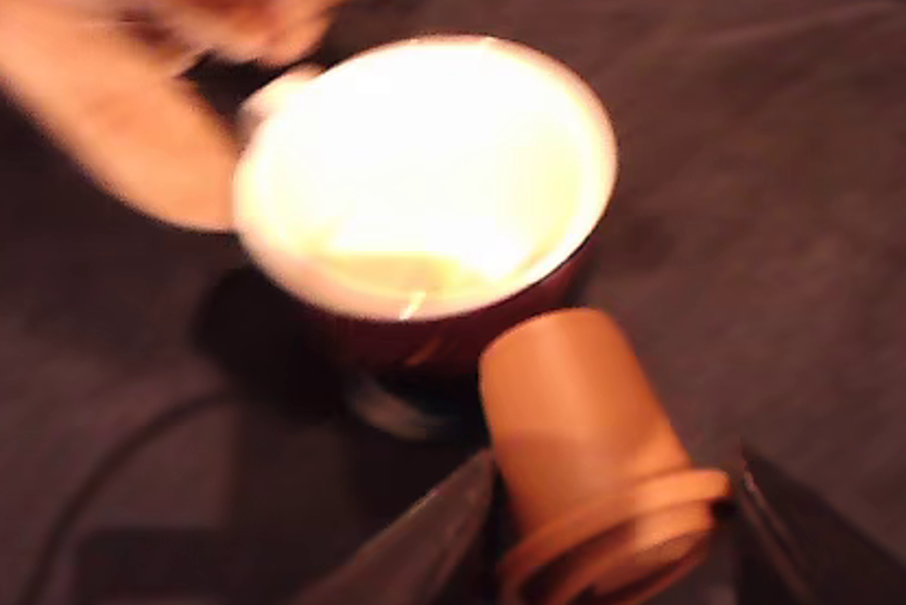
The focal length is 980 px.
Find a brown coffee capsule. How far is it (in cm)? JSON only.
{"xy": [612, 501], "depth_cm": 10.9}
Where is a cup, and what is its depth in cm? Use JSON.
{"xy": [426, 180], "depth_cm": 27.0}
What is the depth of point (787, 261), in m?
0.302
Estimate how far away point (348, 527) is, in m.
0.254
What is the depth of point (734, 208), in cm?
31.4
